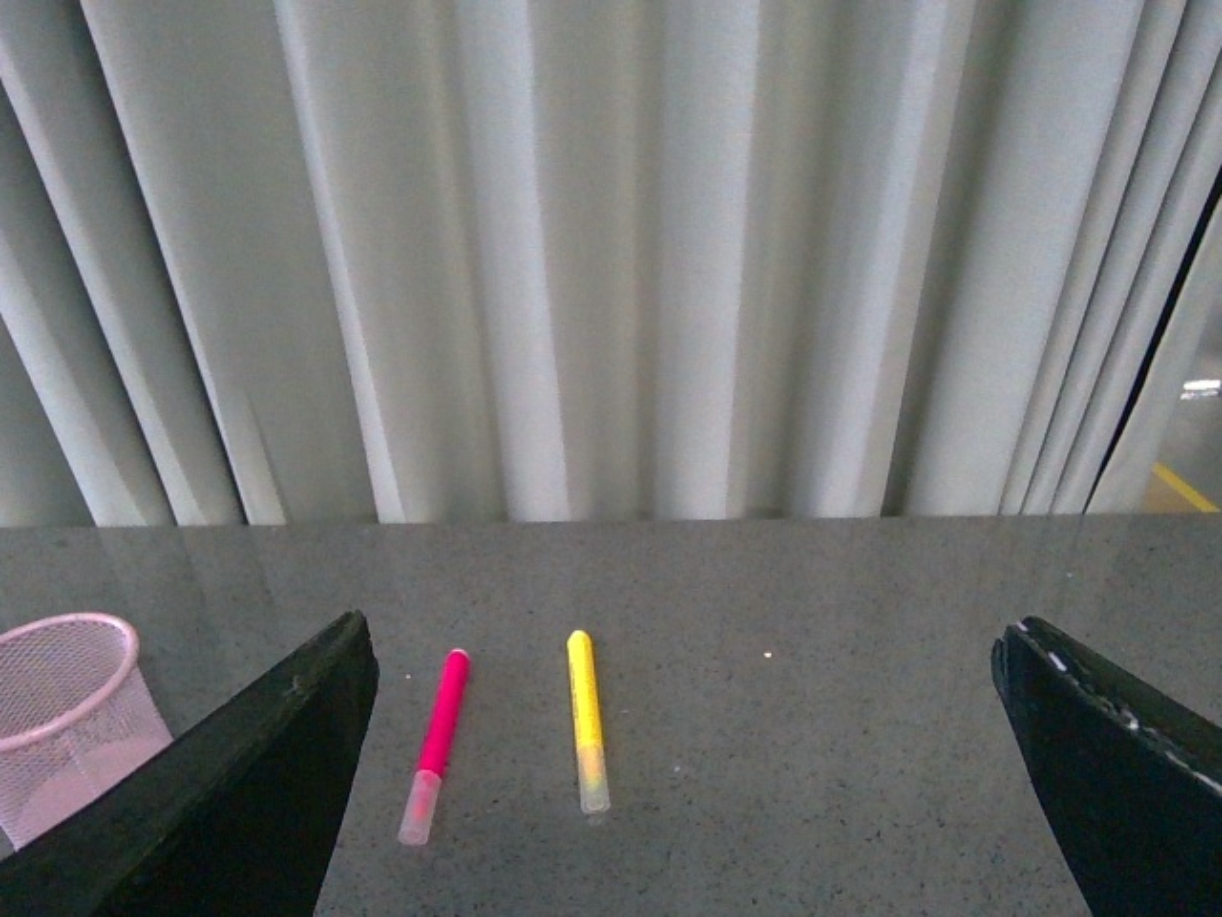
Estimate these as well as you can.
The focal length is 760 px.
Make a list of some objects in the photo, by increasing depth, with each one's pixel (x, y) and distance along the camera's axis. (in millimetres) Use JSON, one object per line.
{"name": "pink mesh cup", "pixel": [79, 715], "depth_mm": 329}
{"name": "pink marker", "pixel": [438, 742], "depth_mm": 438}
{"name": "yellow marker", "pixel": [589, 740], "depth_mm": 439}
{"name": "white curtain", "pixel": [262, 260], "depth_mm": 580}

